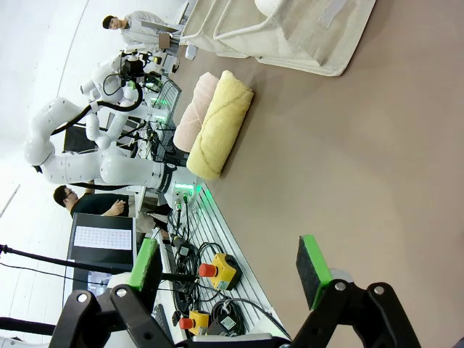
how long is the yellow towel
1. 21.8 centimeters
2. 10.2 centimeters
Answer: 1
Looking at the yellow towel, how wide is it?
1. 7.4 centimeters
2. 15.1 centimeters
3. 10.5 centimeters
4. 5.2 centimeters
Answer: 1
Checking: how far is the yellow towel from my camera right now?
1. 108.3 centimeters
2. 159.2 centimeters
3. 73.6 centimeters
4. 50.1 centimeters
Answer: 4
